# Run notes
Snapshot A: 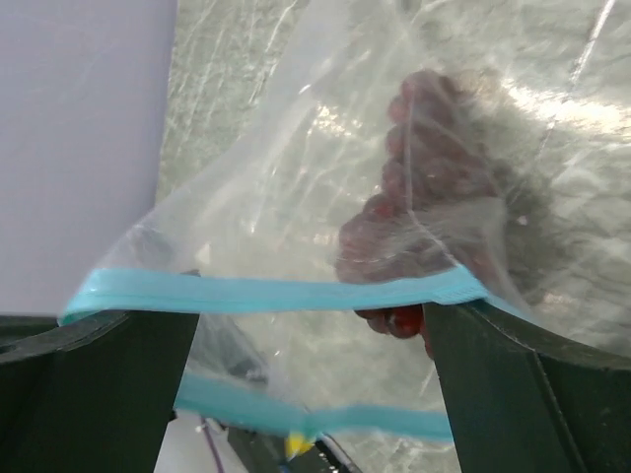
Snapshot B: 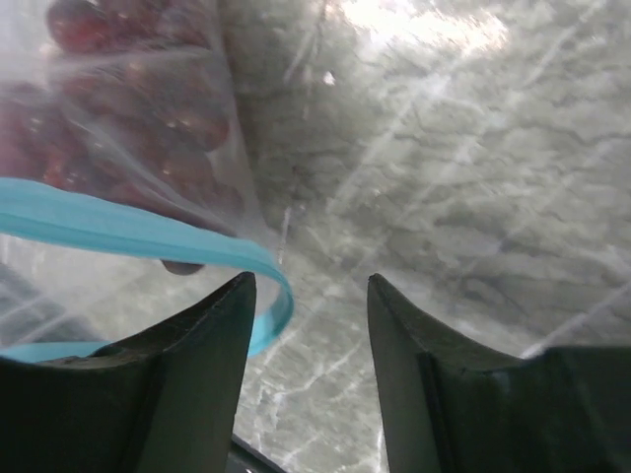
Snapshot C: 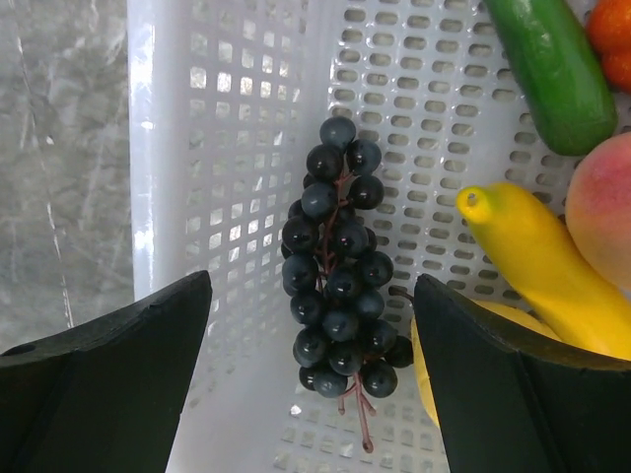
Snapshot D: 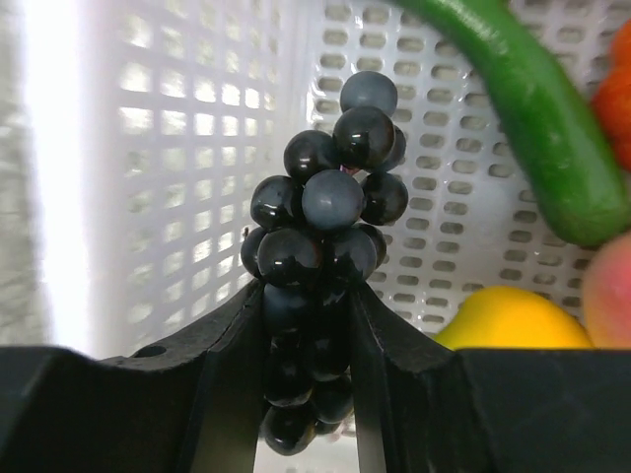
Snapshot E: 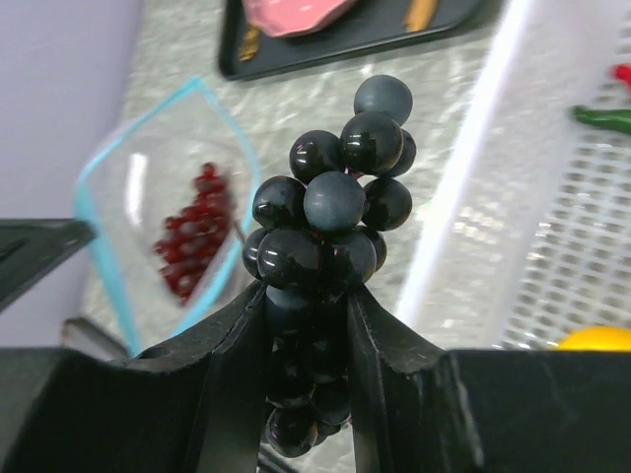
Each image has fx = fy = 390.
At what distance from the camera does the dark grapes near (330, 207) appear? It's about 10.9 centimeters away.
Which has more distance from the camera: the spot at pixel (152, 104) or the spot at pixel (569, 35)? The spot at pixel (152, 104) is more distant.
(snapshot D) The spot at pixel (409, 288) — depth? I'd say 19.2 centimeters.
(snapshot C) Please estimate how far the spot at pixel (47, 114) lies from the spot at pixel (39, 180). About 4.5 centimeters.
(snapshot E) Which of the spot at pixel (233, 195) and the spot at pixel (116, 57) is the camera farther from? The spot at pixel (116, 57), by depth.
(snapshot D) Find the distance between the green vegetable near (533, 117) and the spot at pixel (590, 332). About 8.7 centimeters apart.
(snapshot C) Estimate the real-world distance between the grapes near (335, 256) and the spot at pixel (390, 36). I'd say 11.3 centimeters.
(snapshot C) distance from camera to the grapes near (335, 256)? The camera is 19.6 centimeters from the grapes near (335, 256).
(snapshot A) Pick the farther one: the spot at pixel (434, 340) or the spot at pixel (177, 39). The spot at pixel (177, 39) lies farther out.
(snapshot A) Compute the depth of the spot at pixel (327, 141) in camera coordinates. The spot at pixel (327, 141) sits about 33.2 centimeters away.
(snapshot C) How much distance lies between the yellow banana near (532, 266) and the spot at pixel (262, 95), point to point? Estimated: 14.3 centimeters.
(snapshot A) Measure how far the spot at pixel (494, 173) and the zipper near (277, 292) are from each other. My estimate is 17.6 centimeters.
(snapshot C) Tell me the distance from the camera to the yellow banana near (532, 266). It's roughly 17.5 centimeters from the lens.
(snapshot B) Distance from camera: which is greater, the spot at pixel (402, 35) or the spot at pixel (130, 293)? I'd go with the spot at pixel (130, 293).
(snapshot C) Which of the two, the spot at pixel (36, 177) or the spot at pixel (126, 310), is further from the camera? I think the spot at pixel (36, 177).
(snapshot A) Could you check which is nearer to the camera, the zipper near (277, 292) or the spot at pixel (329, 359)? The zipper near (277, 292), it seems.
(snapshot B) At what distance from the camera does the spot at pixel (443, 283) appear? It's 17.0 centimeters away.
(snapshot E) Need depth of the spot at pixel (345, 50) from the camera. Its depth is about 39.6 centimeters.
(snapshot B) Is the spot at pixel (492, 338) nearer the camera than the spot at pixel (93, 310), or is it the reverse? The spot at pixel (492, 338) is closer.
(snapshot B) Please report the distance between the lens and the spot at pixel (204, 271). It's about 24.8 centimeters away.
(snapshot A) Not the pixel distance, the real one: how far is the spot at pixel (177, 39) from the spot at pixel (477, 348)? Close to 56.5 centimeters.
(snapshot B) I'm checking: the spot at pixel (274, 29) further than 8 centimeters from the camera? yes
